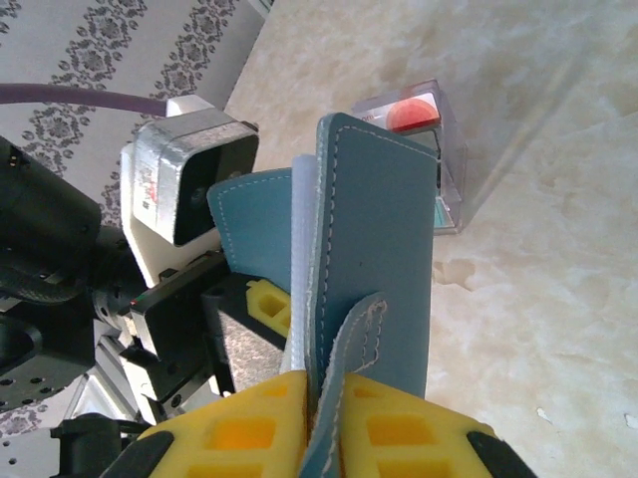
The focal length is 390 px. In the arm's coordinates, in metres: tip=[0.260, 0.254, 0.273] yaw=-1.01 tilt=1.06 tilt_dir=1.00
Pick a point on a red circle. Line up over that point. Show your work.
Red circle: at (411, 113)
Spot straight below the gripper: (540, 419)
Gap right in the image ≈ -0.035 m
Gap up in the image ≈ 0.256 m
Image right, in the arm's axes = (cos(yaw), sin(yaw)) = (cos(-1.01), sin(-1.01)) = (0.532, -0.847)
Image up, in the arm's axes = (-sin(yaw), cos(yaw)) = (0.847, 0.532)
Move = gap right · image right + gap up · image up = -0.035 · (0.532, -0.847) + 0.256 · (0.847, 0.532) = (0.198, 0.166) m
Goal = tip + move = (0.260, 0.254) + (0.198, 0.166) = (0.458, 0.420) m
Length of the move = √(0.198² + 0.166²) = 0.258 m
Already lined up (within 0.02 m)? 0.258 ≥ 0.02, so no
